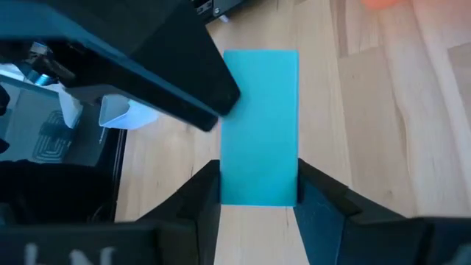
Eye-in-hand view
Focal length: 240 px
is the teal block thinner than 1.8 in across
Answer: yes
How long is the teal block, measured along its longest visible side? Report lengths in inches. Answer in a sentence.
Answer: The actual length of the teal block is close to 2.5 in.
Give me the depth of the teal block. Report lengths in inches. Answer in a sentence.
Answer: From where the picture was taken, the teal block is about 3.7 in away.
